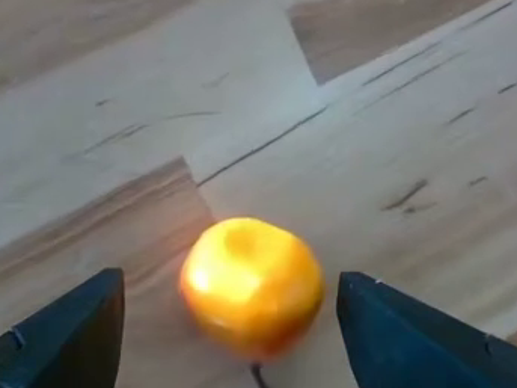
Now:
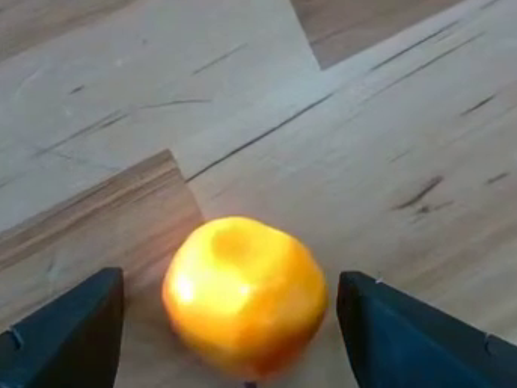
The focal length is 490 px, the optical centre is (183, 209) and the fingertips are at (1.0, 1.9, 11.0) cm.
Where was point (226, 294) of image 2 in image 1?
[237, 285]
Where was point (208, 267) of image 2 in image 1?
[221, 262]
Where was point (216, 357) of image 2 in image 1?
[228, 339]
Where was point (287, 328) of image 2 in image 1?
[290, 314]
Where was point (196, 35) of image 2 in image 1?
[207, 54]
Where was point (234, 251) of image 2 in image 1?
[243, 248]
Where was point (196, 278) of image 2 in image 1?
[210, 271]
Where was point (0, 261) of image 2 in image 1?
[31, 258]
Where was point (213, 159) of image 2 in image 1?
[222, 165]
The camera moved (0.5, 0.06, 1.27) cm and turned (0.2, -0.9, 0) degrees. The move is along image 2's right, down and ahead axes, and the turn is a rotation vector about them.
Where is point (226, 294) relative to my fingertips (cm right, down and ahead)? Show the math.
In image 1: (237, 285)
Lens distortion: small
With the camera's turn undone = (237, 285) rotated by (-0.2, 0.9, 0) degrees = (245, 287)
Shift in x = 245 - 226 = 19 px
Pixels from centre = 245 - 183 = 62 px
Depth = (focal length × move right - pixels from centre × move ahead) / shift = (490 × 0.5 - 62 × 1.27) / 19 = (245 - 78.74) / 19 = 166.26 / 19 = 8.8 cm
Right of the camera = (x - centre x) × depth / focal length = (226 - 183) × 8.8 / 490 = 0.8 cm
Down from the camera = (y - centre y) × depth / focal length = (294 - 209) × 8.8 / 490 = 1.5 cm
Offset = (right, down, depth) - fingertips = (0.8, 1.5, 8.8) - (1.0, 1.9, 11.0) = (-0.2, -0.4, -2.2) cm
Would the fingertips close on that exact spot? maybe
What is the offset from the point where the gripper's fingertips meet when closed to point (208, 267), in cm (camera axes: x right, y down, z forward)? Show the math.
In image 1: (221, 262)
Lens distortion: small
With the camera's turn undone = (221, 262) rotated by (-0.2, 0.9, 0) degrees = (229, 264)
Shift in x = 229 - 208 = 21 px
Pixels from centre = 229 - 183 = 46 px
Depth = (focal length × move right - pixels from centre × move ahead) / shift = (490 × 0.5 - 46 × 1.27) / 21 = (245 - 58.42) / 21 = 186.58 / 21 = 8.9 cm
Right of the camera = (x - centre x) × depth / focal length = (208 - 183) × 8.9 / 490 = 0.5 cm
Down from the camera = (y - centre y) × depth / focal length = (267 - 209) × 8.9 / 490 = 1.1 cm
Offset = (right, down, depth) - fingertips = (0.5, 1.1, 8.9) - (1.0, 1.9, 11.0) = (-0.5, -0.8, -2.1) cm
Would the fingertips close on that exact spot? maybe
